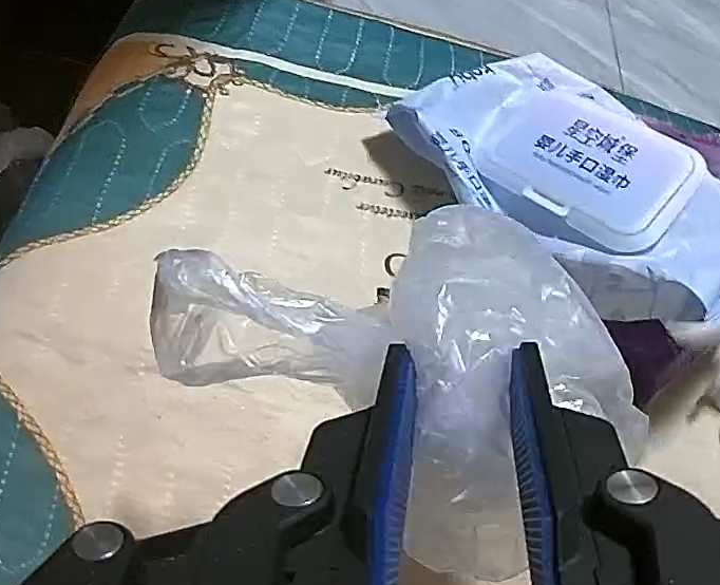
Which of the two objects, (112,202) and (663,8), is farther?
(663,8)

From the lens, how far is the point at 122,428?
21.2cm

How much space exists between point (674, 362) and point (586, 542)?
202 mm

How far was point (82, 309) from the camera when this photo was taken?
0.23 metres

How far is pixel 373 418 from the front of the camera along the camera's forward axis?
9.7cm

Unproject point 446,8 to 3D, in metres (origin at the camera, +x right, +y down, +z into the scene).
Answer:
(0.108, -0.375, 0.799)

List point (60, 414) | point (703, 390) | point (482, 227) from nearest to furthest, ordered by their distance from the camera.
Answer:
point (482, 227), point (60, 414), point (703, 390)

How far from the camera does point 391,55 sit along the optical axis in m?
0.34

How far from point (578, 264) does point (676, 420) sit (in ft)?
0.31

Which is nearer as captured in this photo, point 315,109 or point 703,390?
point 703,390

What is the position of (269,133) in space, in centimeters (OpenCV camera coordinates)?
(-4.3, -7.3, 29.5)

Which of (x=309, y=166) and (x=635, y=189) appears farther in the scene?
(x=309, y=166)

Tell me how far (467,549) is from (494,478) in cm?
2.2

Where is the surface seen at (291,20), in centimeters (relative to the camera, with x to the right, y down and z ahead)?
(-4.1, -14.7, 33.3)

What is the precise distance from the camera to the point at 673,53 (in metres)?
0.90

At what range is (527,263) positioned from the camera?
0.13 metres

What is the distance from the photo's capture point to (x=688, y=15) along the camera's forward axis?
3.277 ft

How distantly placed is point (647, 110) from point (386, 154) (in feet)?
0.63

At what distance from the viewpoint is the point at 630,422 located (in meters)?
0.12

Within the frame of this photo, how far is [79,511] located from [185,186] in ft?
0.46

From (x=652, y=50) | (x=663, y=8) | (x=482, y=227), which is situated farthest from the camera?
(x=663, y=8)

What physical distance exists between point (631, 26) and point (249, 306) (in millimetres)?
999

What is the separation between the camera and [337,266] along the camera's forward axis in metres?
0.27
